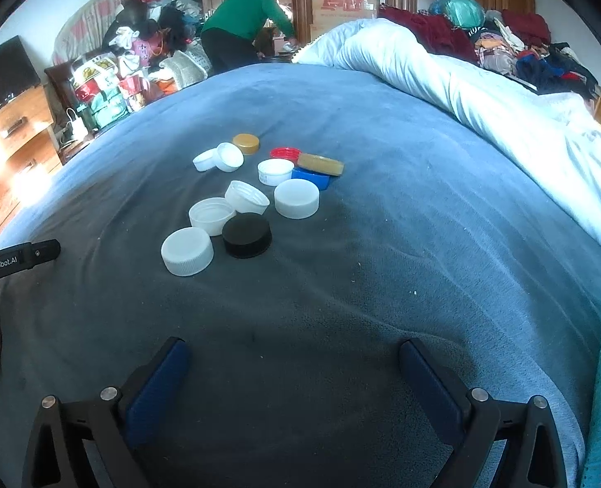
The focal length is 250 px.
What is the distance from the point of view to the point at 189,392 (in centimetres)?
8.6

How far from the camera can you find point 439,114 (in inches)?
17.21

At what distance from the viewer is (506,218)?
189 millimetres

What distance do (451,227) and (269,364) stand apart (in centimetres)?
16.0

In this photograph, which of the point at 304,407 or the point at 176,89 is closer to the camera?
the point at 304,407

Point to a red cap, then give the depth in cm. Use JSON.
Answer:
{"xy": [285, 152], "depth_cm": 23.1}

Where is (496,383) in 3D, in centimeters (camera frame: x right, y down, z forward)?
(9.9, 6.6, 8.3)

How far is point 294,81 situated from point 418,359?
68.6 cm

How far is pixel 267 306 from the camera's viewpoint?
118mm

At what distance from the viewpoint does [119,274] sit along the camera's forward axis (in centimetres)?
13.2

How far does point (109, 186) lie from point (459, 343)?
1.112 feet

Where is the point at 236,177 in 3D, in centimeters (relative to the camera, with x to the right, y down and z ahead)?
(-5.5, -5.8, 21.2)

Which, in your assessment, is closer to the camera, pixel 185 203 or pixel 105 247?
pixel 105 247

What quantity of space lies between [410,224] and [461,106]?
428mm

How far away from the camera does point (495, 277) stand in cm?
13.4

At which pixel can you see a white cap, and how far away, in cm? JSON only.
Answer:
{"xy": [187, 251], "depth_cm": 13.5}

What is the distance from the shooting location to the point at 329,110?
372mm

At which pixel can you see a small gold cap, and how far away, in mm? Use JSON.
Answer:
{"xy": [245, 143], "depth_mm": 251}

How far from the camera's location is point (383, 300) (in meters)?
0.12

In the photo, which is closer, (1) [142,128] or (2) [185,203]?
(2) [185,203]

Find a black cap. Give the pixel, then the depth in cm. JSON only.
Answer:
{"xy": [247, 240], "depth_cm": 14.1}

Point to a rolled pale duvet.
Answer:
[483, 102]

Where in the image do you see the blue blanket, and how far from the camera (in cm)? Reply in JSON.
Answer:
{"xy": [380, 270], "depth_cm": 13.4}
